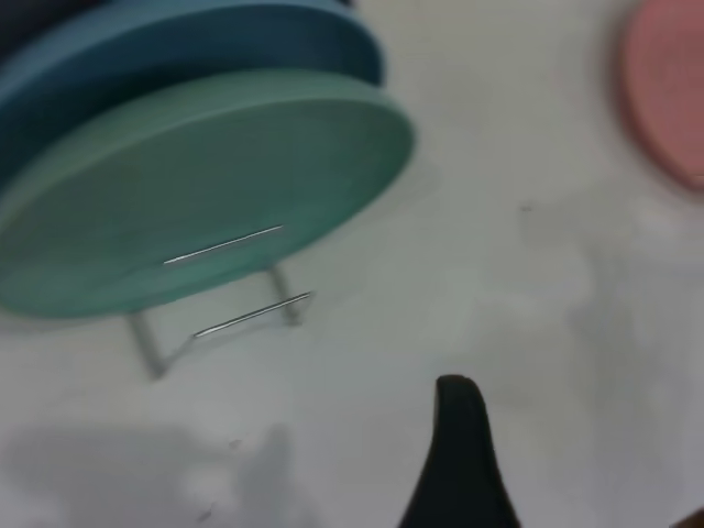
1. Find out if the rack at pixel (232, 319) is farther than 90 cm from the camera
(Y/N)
N.
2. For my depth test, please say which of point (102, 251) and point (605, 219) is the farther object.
Point (605, 219).
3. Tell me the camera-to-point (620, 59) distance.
Approx. 52.5 cm.
